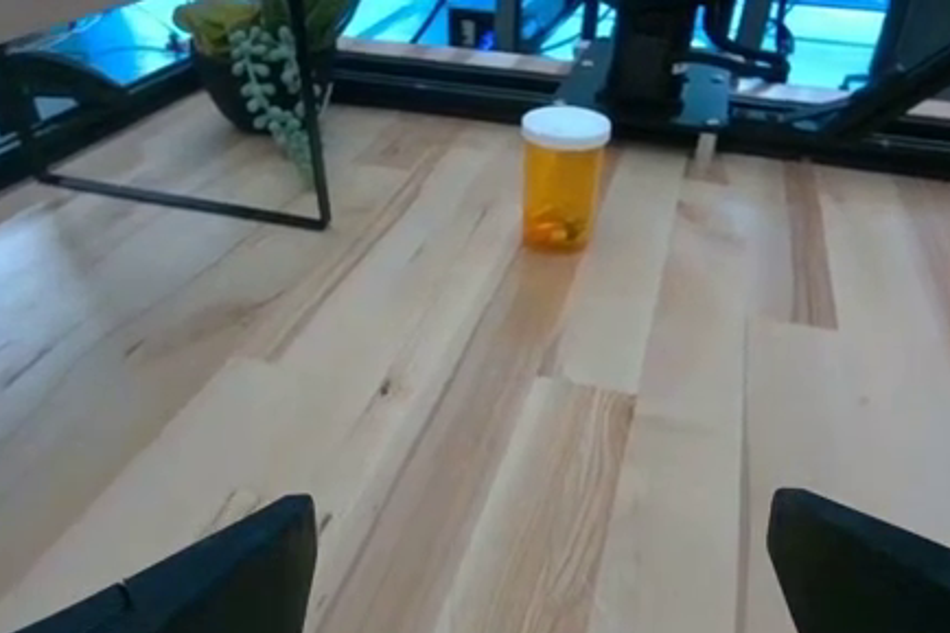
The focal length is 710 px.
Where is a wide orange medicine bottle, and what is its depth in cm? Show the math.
Pixel: (565, 130)
Endpoints: (565, 106), (565, 250)
Size in pixels = 250 − 106 = 144 px
Actual size ≈ 7.5 cm
Depth = focal length × actual size ÷ size in pixels = 710 × 7.5 ÷ 144 = 37.0 cm
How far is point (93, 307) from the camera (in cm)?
34.1
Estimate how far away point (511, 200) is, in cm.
44.1
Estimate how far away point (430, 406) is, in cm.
29.2
